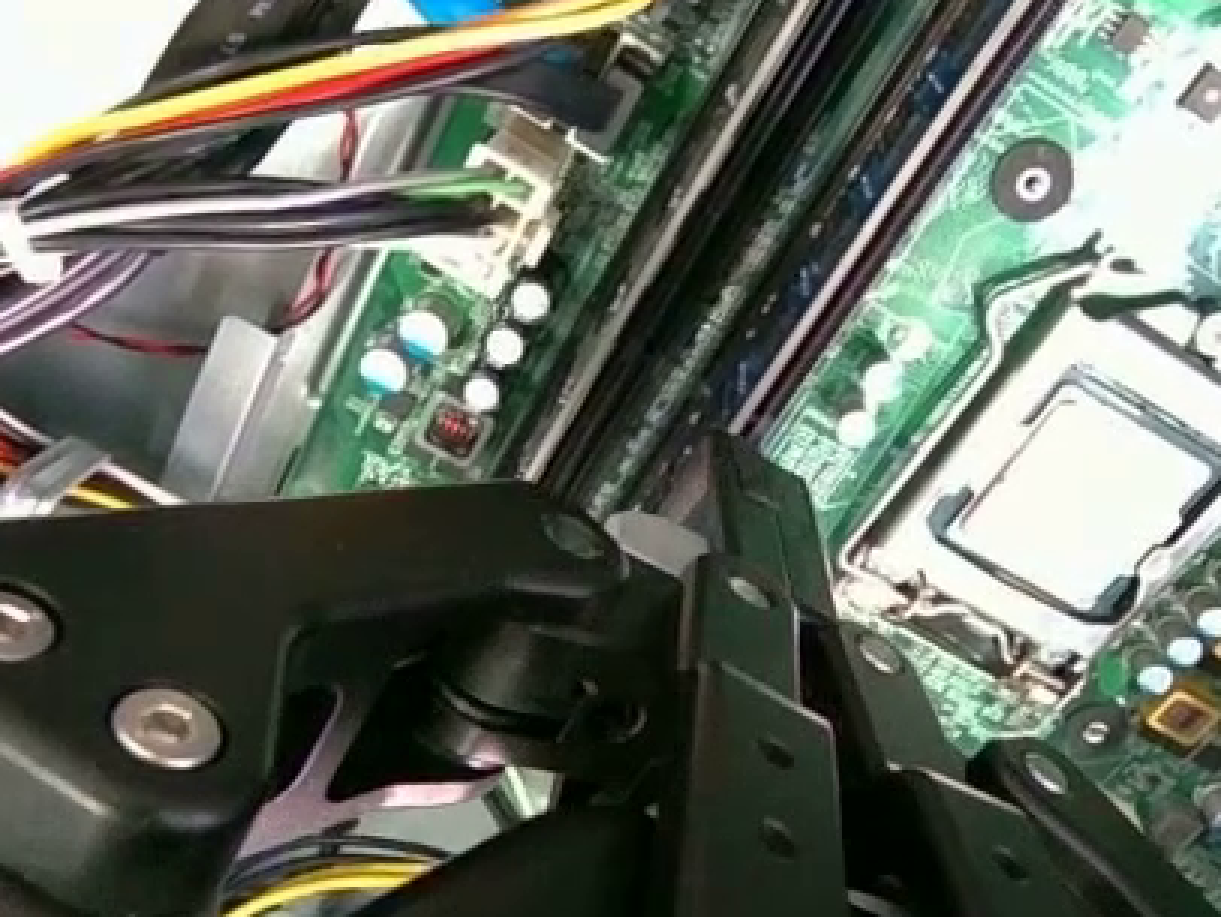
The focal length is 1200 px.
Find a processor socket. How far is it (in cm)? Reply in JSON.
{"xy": [1108, 449], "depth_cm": 19.3}
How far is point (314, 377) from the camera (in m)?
0.211
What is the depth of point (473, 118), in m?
0.175
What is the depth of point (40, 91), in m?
0.198
